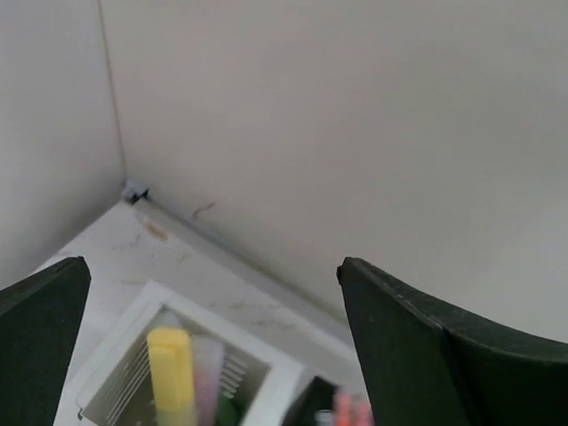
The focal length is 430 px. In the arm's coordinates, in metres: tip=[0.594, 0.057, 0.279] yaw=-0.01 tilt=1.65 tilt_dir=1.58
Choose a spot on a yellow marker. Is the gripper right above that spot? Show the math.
Yellow marker: pixel (170, 377)
Going straight down, the gripper lands at: (183, 394)
Gap right in the picture ≈ -0.008 m
Gap up in the picture ≈ 0.006 m
Picture right, in the arm's axes = (cos(yaw), sin(yaw)) = (cos(-0.01), sin(-0.01)) = (1.000, -0.010)
Picture up, in the arm's axes = (-sin(yaw), cos(yaw)) = (0.010, 1.000)
Move = gap right * picture right + gap up * picture up = -0.008 * (1.000, -0.010) + 0.006 * (0.010, 1.000) = (-0.008, 0.006) m
New position = tip + move = (0.594, 0.057) + (-0.008, 0.006) = (0.586, 0.063) m
Length of the move = sqrt((-0.008)^2 + 0.006^2) = 0.010 m
Lined up (within 0.02 m)? 0.010 < 0.02, so yes
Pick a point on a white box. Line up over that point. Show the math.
White box: pixel (287, 382)
Going straight down, the gripper lands at: (183, 394)
Gap right in the picture ≈ 0.057 m
Gap up in the picture ≈ 0.007 m
Picture right, in the arm's axes = (cos(yaw), sin(yaw)) = (cos(-0.01), sin(-0.01)) = (1.000, -0.010)
Picture up, in the arm's axes = (-sin(yaw), cos(yaw)) = (0.010, 1.000)
Move = gap right * picture right + gap up * picture up = 0.057 * (1.000, -0.010) + 0.007 * (0.010, 1.000) = (0.057, 0.006) m
New position = tip + move = (0.594, 0.057) + (0.057, 0.006) = (0.651, 0.063) m
Length of the move = sqrt(0.057^2 + 0.006^2) = 0.057 m
Lined up before moving (within 0.02 m)? 0.057 >= 0.02, so no
